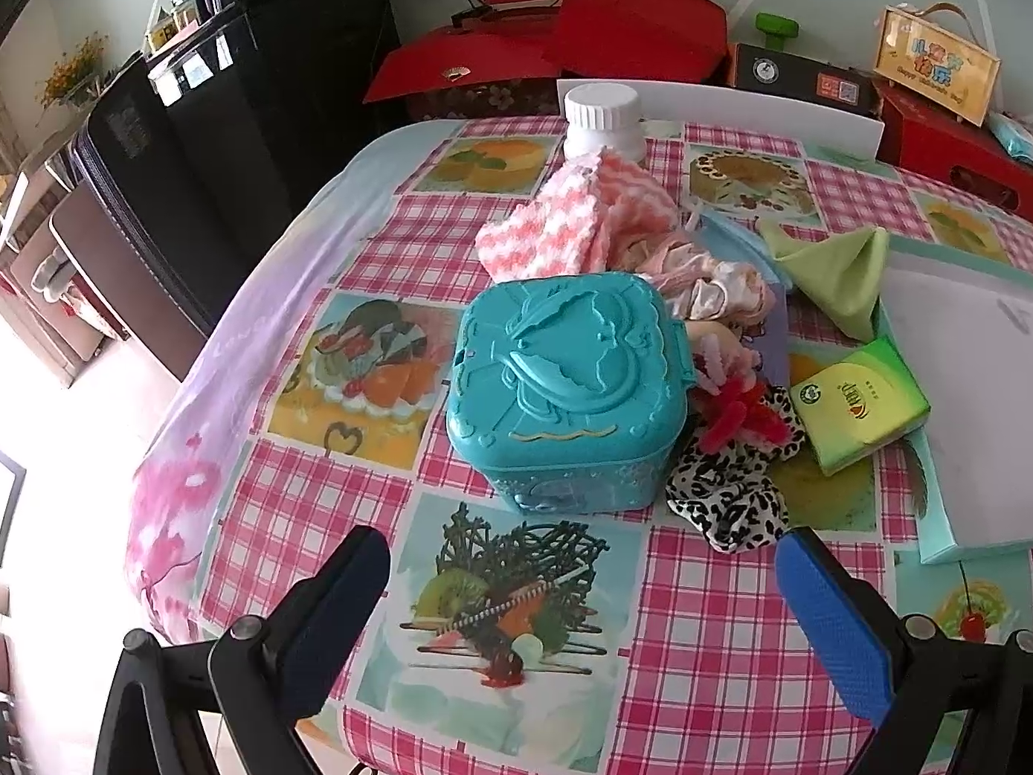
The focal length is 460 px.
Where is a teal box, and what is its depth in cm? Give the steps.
Position in the image: (567, 395)
Endpoints: (447, 400), (690, 389)
Size in pixels = √((690 − 447)² + (400 − 389)²) = 243 px
Physical size ≈ 8.1 cm
Distance = focal length × physical size ÷ size in pixels = 460 × 8.1 ÷ 243 = 15.3 cm
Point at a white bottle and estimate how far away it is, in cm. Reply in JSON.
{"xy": [605, 123], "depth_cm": 24.9}
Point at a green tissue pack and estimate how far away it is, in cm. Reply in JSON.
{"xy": [861, 402], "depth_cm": 18.5}
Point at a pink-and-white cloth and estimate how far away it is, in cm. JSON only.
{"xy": [575, 224], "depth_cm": 22.3}
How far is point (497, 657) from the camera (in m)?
0.171
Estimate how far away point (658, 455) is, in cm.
14.4
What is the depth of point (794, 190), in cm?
34.1
